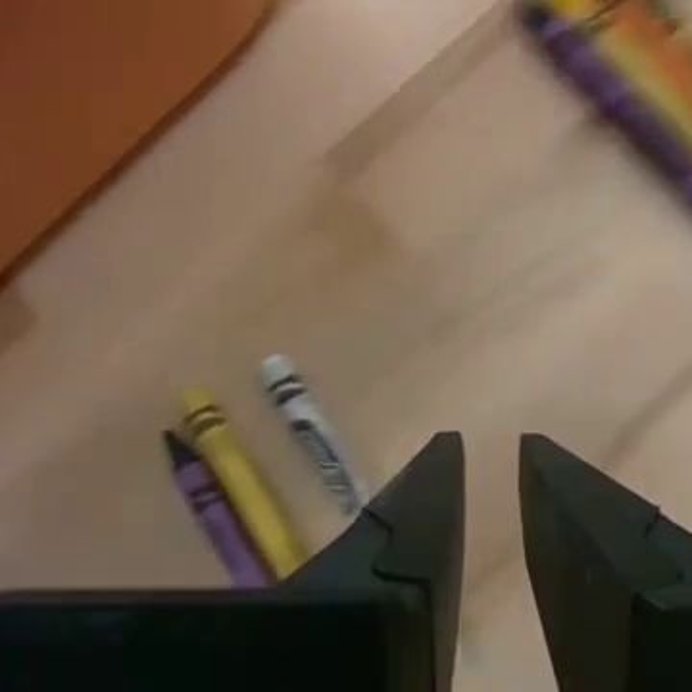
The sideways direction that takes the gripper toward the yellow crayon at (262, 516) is left.
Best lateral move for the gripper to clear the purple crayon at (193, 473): right.
